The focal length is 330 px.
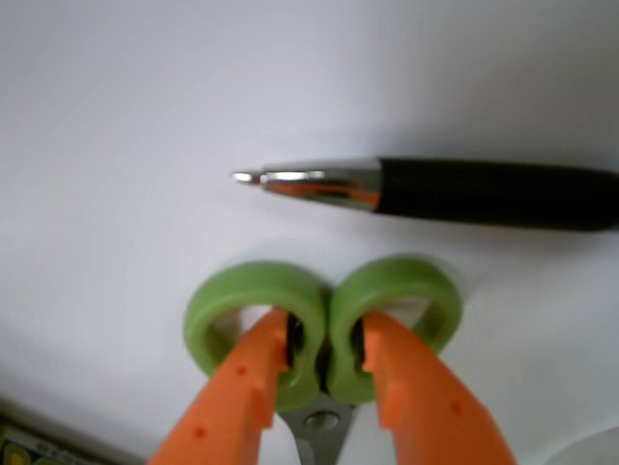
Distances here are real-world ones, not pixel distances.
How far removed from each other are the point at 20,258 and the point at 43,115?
1.04 inches

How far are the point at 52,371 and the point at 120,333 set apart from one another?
21mm

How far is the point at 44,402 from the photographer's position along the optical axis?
0.07 m

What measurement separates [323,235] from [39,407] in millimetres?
80

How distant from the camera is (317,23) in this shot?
40 mm

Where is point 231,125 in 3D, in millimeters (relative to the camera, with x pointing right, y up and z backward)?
(-12, 16, -46)

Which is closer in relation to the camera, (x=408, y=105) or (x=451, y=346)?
(x=408, y=105)

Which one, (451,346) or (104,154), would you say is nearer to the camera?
(104,154)

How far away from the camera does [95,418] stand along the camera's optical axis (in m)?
0.08

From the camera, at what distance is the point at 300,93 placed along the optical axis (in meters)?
0.04

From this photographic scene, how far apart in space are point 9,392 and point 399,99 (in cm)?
10.1

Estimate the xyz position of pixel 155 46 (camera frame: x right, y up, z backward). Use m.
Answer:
(-0.020, 0.024, -0.040)

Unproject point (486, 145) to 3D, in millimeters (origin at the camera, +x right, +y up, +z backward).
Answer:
(25, 14, -49)

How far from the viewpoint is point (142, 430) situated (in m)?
0.08

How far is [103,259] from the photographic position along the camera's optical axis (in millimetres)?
56

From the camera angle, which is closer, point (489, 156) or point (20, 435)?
point (489, 156)

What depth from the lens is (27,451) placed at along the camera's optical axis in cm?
7.9

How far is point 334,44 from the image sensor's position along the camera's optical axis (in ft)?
0.14

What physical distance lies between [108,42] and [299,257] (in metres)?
0.04

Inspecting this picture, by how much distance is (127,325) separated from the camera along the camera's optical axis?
6.4cm
